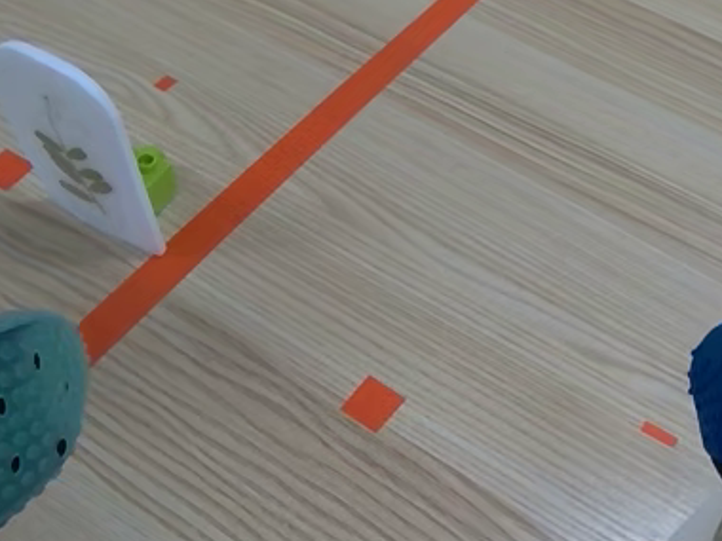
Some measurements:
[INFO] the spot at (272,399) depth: 31.3 centimeters
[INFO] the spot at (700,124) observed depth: 40.4 centimeters
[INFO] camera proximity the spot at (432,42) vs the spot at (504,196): the spot at (504,196)
